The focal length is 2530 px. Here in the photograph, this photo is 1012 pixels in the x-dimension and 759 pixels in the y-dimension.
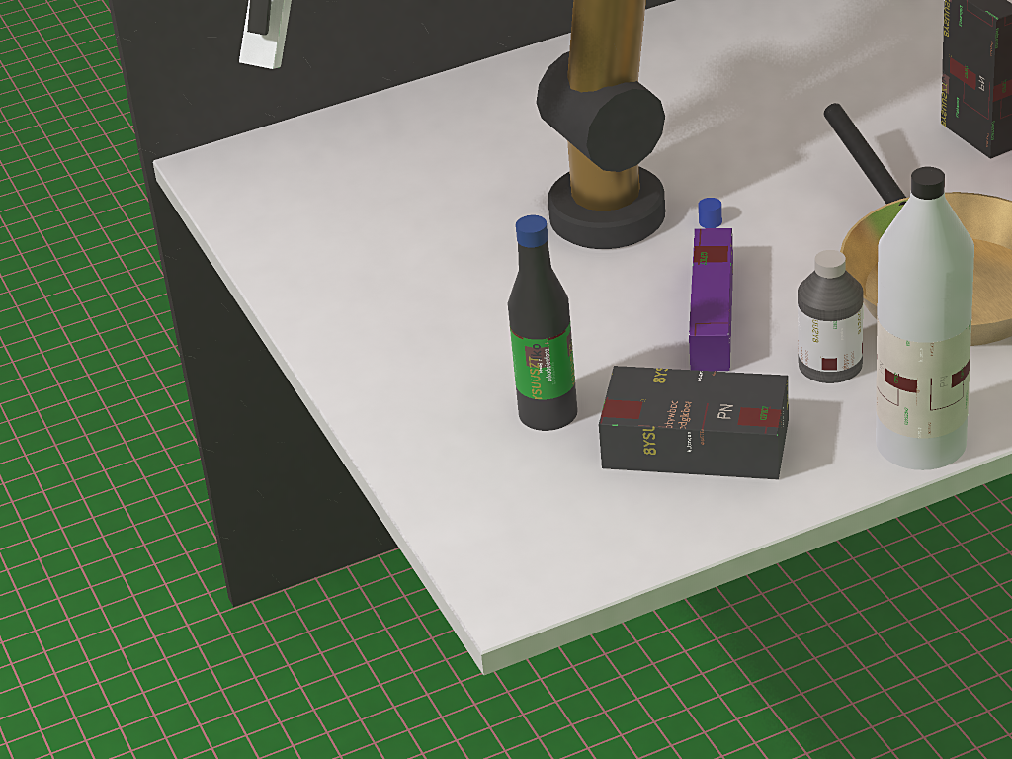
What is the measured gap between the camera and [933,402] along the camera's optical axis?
2.390 meters

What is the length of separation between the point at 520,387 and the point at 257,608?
3.340 feet

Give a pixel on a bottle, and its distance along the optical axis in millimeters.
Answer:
[924,329], 2337 millimeters

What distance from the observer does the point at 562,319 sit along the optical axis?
2463 millimetres

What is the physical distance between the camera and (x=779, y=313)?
2.657 m

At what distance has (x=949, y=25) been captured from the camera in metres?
2.827

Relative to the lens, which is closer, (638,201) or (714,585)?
(714,585)

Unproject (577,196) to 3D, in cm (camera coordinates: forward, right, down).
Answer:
(277.9, 7.9, -20.1)

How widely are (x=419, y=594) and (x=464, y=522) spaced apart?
0.999m

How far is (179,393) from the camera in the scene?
3.813 meters

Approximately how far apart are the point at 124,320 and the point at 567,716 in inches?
44.98

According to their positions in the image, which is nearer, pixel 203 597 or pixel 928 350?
pixel 928 350

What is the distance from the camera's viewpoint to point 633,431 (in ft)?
8.015

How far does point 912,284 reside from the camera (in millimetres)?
2309

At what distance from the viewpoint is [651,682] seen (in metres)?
3.253

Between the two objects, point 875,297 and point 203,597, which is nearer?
point 875,297

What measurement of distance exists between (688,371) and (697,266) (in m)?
0.193

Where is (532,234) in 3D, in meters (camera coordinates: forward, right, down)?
(2.406, 0.025, -0.138)
